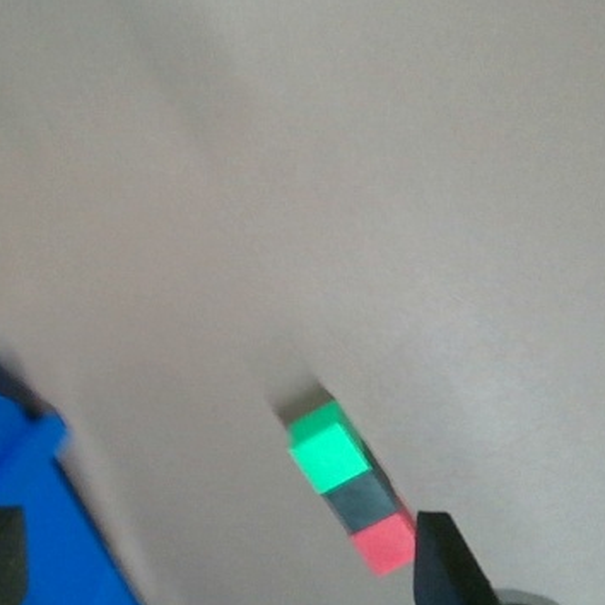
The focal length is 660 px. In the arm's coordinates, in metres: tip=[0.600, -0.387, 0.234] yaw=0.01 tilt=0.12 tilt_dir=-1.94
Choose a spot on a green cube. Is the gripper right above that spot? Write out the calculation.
Green cube: pixel (323, 443)
Spot straight below the gripper: (264, 326)
Gap right in the picture ≈ 0.033 m
Gap up in the picture ≈ -0.063 m
Picture right, in the arm's axes = (cos(yaw), sin(yaw)) = (cos(0.01), sin(0.01)) = (1.000, 0.010)
Picture up, in the arm's axes = (-sin(yaw), cos(yaw)) = (-0.010, 1.000)
Move = gap right × picture right + gap up × picture up = 0.033 × (1.000, 0.010) + (-0.063) × (-0.010, 1.000) = (0.034, -0.063) m
Target = tip + move = (0.600, -0.387) + (0.034, -0.063) = (0.634, -0.450) m
Length of the move = √(0.034² + (-0.063)²) = 0.072 m
Lined up (within 0.02 m)? 0.072 ≥ 0.02, so no
